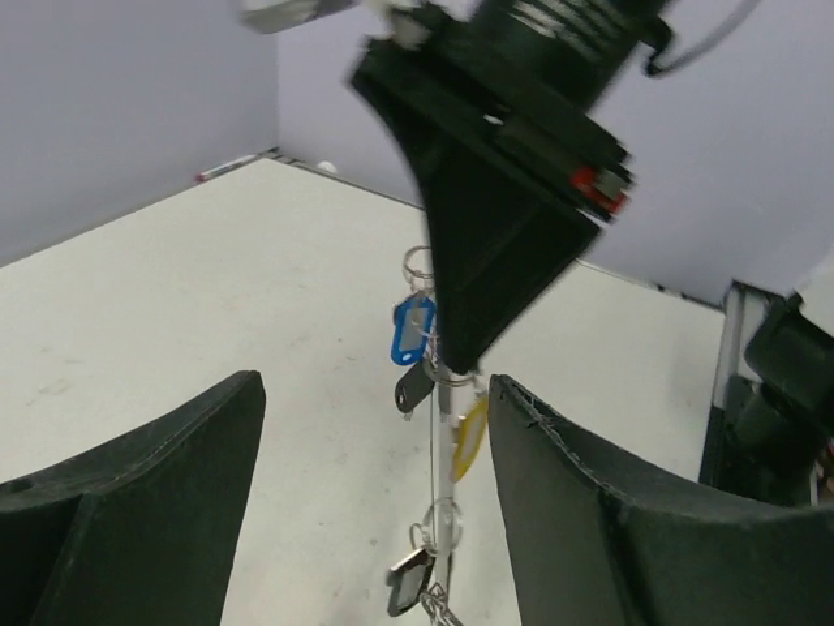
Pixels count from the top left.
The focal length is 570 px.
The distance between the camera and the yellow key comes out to 9 inches.
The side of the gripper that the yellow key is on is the right.
